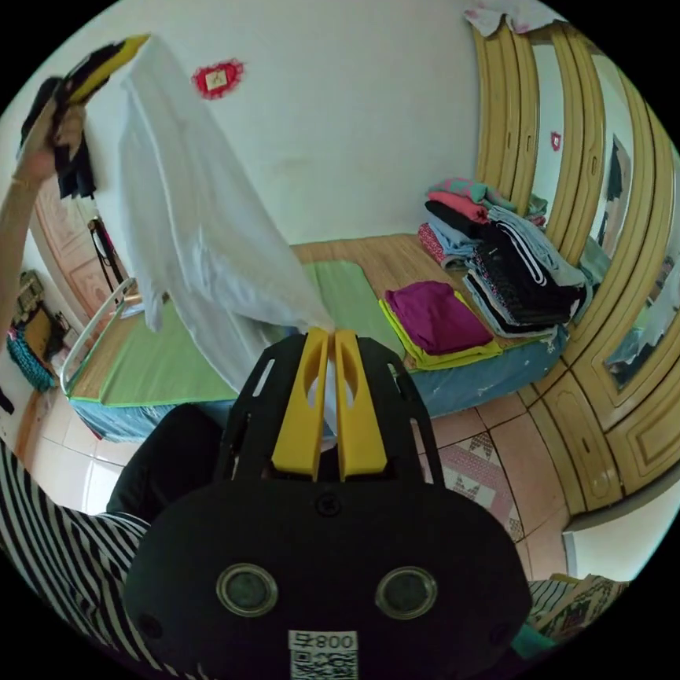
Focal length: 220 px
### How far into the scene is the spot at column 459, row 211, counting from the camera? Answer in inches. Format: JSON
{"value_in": 44.8}

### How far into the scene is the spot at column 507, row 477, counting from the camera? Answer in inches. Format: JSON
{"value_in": 39.5}

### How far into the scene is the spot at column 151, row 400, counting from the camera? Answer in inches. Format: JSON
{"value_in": 27.6}

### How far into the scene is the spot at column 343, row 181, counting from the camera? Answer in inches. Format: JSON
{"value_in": 50.7}

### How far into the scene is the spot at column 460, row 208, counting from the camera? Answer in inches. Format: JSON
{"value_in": 44.0}

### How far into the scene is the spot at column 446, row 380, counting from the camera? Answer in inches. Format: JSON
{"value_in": 31.9}

